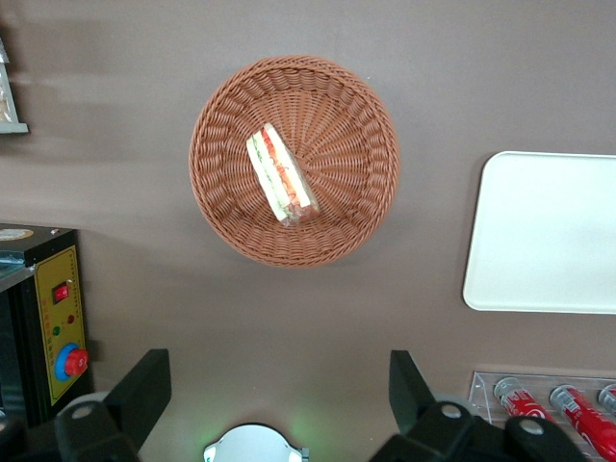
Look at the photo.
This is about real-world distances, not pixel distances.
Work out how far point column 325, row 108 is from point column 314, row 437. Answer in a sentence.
Between point column 325, row 108 and point column 314, row 437, the distance is 60.4 cm.
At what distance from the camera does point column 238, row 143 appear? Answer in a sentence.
Point column 238, row 143 appears at a camera distance of 55.5 cm.
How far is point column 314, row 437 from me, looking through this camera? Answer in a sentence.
Looking through the camera, point column 314, row 437 is about 72.1 cm away.
